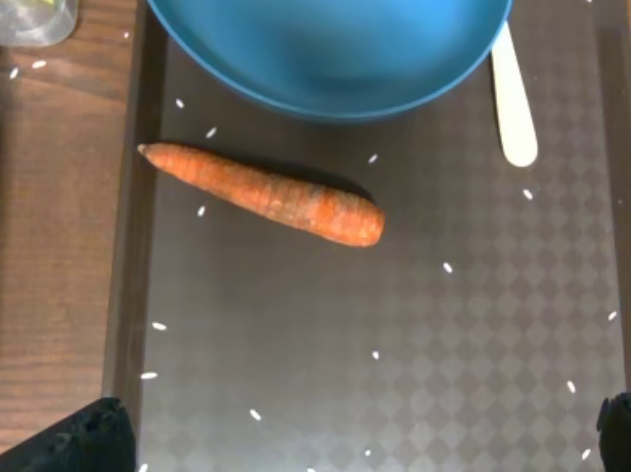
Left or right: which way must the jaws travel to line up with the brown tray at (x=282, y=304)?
left
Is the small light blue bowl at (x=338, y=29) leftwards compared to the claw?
yes
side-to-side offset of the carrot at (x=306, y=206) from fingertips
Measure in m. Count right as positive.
-0.028
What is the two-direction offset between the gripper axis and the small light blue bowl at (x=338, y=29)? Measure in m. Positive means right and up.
(-0.014, 0.046)
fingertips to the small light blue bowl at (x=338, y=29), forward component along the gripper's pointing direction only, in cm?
26.5
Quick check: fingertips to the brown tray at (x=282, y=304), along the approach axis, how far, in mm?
165
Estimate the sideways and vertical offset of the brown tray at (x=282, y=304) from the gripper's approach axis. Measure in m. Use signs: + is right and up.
(-0.042, -0.083)
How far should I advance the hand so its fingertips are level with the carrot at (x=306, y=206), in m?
0.176
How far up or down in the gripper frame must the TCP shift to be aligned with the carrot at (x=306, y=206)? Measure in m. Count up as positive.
-0.031
